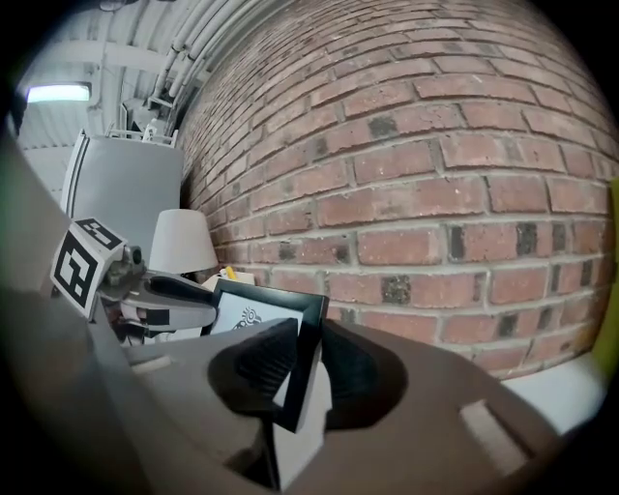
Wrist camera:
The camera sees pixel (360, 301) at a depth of 20.5 cm.
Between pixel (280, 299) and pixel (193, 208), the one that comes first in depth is pixel (280, 299).
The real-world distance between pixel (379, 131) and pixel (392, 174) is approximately 7.1 cm.
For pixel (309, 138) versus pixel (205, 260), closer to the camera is pixel (309, 138).
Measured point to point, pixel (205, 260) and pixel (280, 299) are 34.0 cm apart.
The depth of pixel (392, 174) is 16.7 cm.
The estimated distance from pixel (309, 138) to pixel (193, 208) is 66.2 cm.
